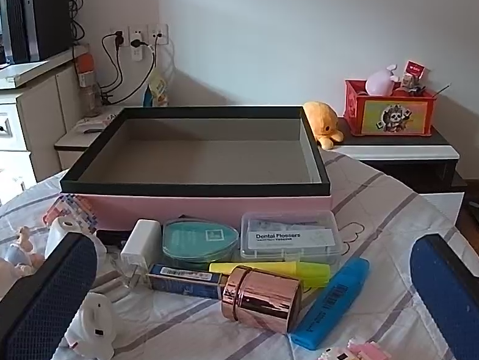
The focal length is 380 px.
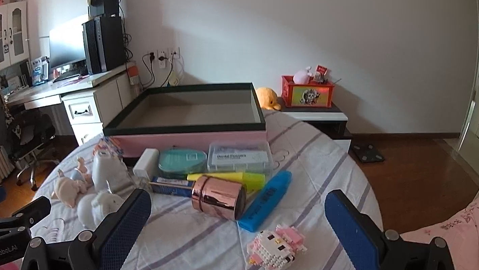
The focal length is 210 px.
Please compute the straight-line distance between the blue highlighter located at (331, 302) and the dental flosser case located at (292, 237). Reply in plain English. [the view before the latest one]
A straight line from the blue highlighter located at (331, 302) to the dental flosser case located at (292, 237) would be 7.2cm long.
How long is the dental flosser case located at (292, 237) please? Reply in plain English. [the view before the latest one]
Measured end to end, the dental flosser case located at (292, 237) is approximately 9.1cm.
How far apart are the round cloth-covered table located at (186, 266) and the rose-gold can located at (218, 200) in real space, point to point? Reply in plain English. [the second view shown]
The Euclidean distance from the round cloth-covered table located at (186, 266) to the rose-gold can located at (218, 200) measures 7.9cm.
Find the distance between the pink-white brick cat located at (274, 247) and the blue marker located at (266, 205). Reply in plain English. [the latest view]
A string stretched from the pink-white brick cat located at (274, 247) to the blue marker located at (266, 205) would measure 6.6cm.
